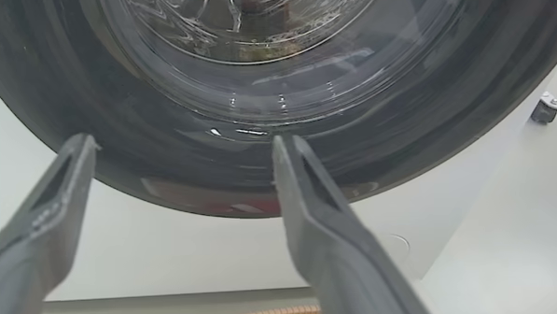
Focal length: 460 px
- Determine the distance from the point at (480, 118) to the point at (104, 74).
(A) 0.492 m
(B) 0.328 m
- (B)
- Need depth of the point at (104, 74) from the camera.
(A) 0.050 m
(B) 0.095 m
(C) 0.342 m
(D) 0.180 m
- (C)
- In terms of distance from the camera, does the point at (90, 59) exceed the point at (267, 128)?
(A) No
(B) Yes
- (A)
